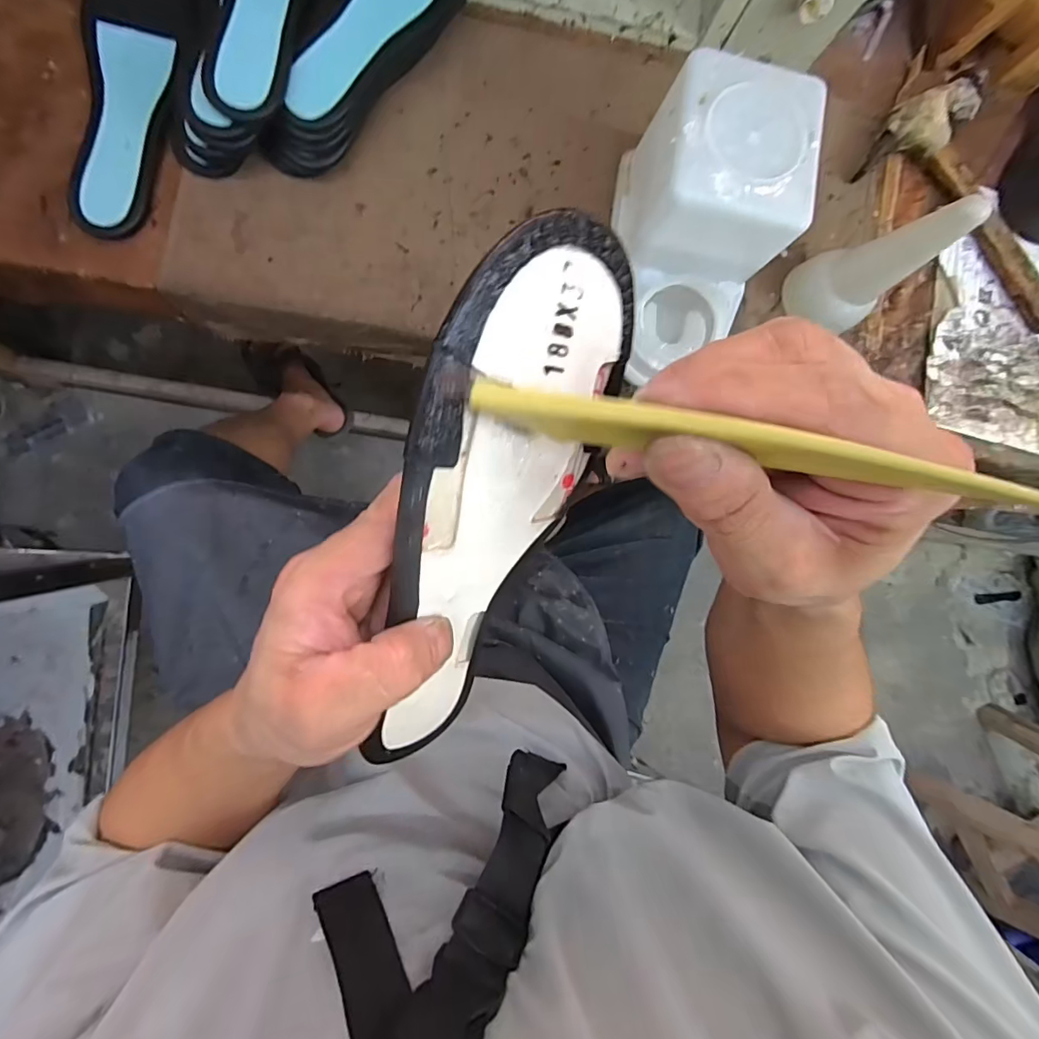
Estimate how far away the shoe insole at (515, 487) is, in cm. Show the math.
Edges: (588, 216), (365, 758)
True span ≈ 21.4 cm
Span in the image = √((588 − 365)² + (758 − 216)²) = 586 px
Focal length ≈ 510 px
Distance from the camera = focal length × true span / span in the image = 510 × 21.4 / 586 = 18.6 cm
